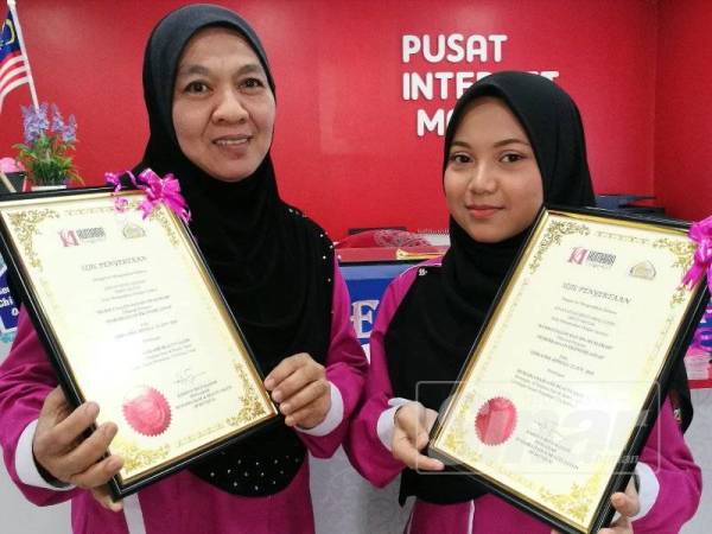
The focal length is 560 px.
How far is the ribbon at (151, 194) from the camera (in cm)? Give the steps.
Endpoints: (106, 174), (190, 220)
Real span: about 11.5 cm
Span in pixels = sqrt((190 - 106)^2 + (220 - 174)^2) = 96 px
Depth = focal length * real span / span in pixels = 560 * 11.5 / 96 = 67.1 cm
